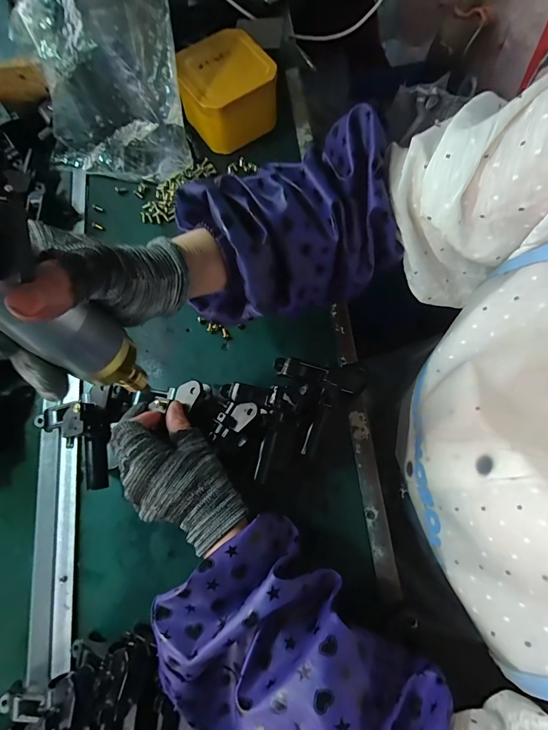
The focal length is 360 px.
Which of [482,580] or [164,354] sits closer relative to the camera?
[482,580]

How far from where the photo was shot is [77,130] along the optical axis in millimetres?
423

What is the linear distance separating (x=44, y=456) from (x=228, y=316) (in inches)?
9.76

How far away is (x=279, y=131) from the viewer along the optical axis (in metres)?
0.445

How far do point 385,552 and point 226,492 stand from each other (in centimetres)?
16.6

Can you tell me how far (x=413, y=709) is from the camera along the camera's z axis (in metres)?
0.204

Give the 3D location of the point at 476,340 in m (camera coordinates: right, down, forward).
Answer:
(0.138, -0.017, 0.246)

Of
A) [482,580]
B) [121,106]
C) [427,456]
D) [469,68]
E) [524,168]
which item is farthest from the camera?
[469,68]

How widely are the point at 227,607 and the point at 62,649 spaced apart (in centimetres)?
18.7

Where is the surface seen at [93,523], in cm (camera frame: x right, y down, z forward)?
(-16.9, 14.8, 33.6)

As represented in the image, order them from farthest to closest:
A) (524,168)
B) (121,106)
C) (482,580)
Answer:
(121,106) > (482,580) > (524,168)

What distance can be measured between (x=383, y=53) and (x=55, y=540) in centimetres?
116.3

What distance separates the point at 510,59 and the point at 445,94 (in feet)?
1.053

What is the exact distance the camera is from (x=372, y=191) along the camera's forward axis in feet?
0.799

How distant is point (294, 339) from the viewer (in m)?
0.392

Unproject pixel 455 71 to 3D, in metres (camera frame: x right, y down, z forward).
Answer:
(0.363, -0.588, 0.718)

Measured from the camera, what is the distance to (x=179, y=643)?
21.8 centimetres

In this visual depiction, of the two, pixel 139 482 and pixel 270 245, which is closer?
pixel 270 245

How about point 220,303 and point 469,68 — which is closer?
point 220,303

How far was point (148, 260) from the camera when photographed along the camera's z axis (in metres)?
0.205

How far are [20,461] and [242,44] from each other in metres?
0.518

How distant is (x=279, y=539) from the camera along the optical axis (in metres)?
0.263

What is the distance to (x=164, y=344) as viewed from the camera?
384mm
